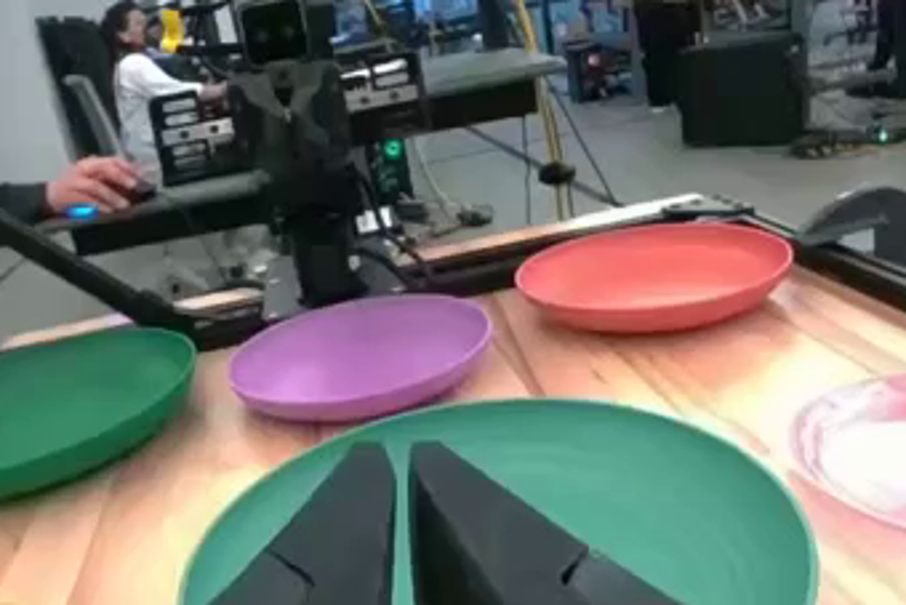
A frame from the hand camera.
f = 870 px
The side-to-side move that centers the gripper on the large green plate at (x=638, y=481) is 5.5 in right.
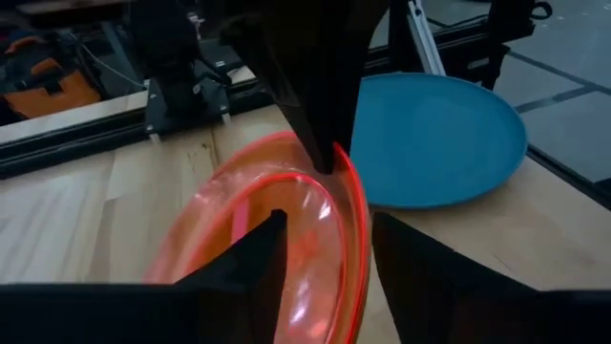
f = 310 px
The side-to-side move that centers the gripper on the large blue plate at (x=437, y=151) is 5.4 in right.
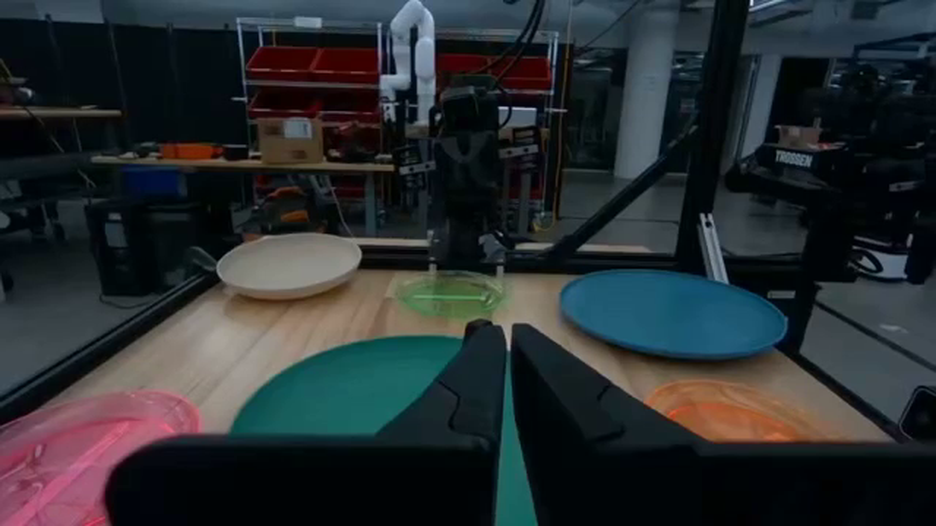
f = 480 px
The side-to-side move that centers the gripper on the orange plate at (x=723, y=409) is 8.4 in right.
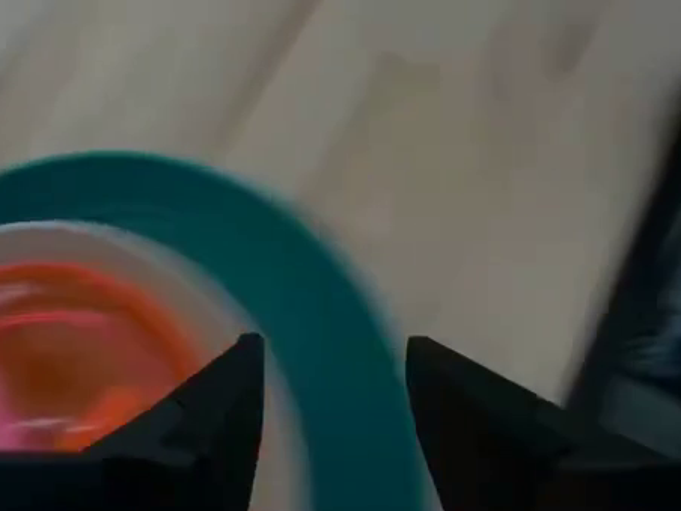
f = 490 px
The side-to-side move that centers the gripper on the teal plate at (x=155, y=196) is 2.8 in left.
